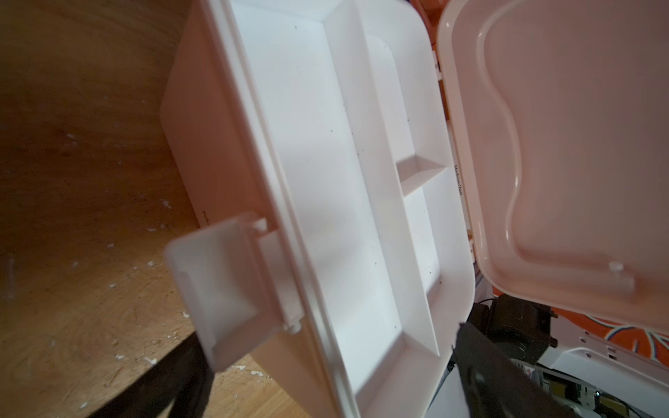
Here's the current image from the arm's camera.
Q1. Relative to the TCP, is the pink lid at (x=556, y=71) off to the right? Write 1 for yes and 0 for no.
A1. 1

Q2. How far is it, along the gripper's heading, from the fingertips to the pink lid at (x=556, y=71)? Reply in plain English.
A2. The forward distance from the fingertips along the gripper's pointing direction to the pink lid at (x=556, y=71) is 4.1 in.

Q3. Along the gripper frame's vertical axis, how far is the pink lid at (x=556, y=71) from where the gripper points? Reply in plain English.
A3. The up/down move of the end effector in its own frame that lines it up with the pink lid at (x=556, y=71) is 3.6 in up.

